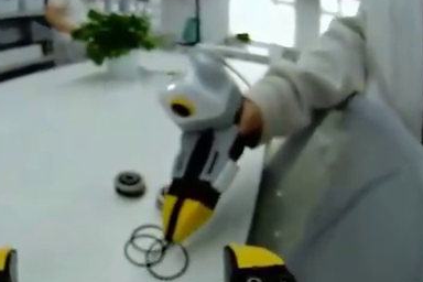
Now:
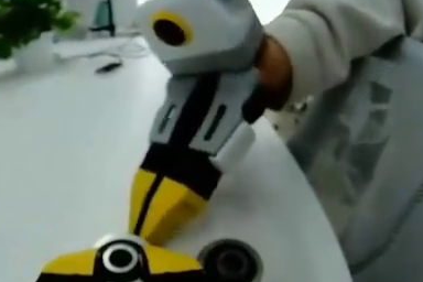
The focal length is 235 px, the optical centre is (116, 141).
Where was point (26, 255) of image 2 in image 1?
[93, 174]
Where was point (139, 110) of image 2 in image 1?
hidden
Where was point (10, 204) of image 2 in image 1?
[91, 155]
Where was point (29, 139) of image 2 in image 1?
[108, 127]
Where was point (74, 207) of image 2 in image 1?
[121, 162]
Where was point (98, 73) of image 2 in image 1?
hidden
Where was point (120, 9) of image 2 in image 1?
[212, 23]
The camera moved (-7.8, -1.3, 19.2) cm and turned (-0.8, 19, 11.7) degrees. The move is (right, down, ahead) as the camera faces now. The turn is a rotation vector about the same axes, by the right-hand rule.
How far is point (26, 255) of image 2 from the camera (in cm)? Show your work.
Match in image 1: (93, 174)
Lens distortion: too large to triangulate
Depth ~ 14.1 cm
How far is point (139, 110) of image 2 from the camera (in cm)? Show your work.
Match in image 1: hidden, so can't triangulate
Depth ~ 35.5 cm
